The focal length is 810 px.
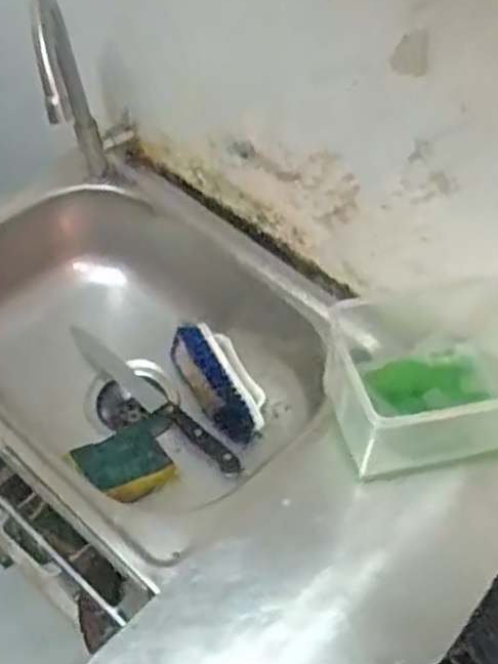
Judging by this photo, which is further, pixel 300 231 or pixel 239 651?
pixel 300 231

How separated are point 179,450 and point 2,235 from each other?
344 millimetres

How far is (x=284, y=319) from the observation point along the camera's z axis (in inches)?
36.91

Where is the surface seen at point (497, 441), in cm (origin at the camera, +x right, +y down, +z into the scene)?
(20.9, 9.3, 68.7)

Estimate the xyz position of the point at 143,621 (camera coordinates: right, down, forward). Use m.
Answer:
(-0.081, 0.223, 0.608)

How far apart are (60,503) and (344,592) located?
0.26 m

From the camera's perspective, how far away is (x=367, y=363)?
751 mm

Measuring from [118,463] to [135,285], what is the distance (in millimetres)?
255

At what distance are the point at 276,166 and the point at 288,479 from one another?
1.050 ft

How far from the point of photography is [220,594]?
0.62 meters

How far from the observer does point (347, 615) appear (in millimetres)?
618

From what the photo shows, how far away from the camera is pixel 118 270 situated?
3.330ft

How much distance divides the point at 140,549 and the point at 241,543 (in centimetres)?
8.8

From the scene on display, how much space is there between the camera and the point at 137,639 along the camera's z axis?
1.960 ft

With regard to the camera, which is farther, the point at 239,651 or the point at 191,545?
the point at 191,545

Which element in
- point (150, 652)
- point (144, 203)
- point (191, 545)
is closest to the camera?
point (150, 652)

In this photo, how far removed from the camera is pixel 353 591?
2.071ft

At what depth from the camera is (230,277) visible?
969mm

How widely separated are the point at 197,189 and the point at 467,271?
13.76 inches

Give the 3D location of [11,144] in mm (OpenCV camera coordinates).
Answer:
(-415, -325, 1425)

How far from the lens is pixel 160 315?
1.02m

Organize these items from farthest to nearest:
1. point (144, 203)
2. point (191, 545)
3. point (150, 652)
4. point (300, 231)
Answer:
point (144, 203), point (300, 231), point (191, 545), point (150, 652)

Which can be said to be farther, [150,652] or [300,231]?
[300,231]
